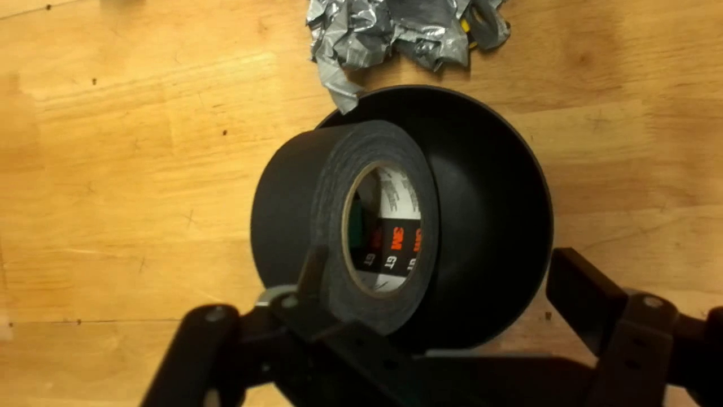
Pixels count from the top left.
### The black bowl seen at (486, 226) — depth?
30.6cm.

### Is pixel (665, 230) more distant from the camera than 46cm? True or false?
False.

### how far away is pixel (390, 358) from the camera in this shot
8.6cm.

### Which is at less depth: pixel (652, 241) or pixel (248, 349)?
Pixel (248, 349).

